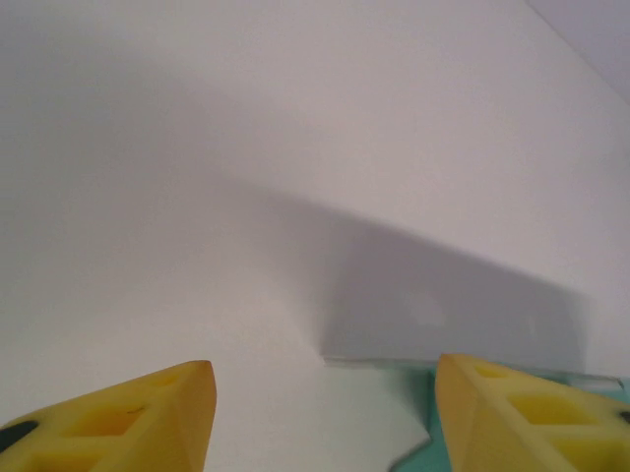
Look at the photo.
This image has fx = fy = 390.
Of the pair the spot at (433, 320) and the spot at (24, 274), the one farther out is the spot at (433, 320).
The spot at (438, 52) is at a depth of 33.1 cm.
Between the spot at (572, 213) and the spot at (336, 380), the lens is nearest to the spot at (336, 380).
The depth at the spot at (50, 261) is 14.1 cm.
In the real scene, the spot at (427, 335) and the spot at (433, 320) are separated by 1.3 cm, point to point.
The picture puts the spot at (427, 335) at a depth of 25.8 cm.
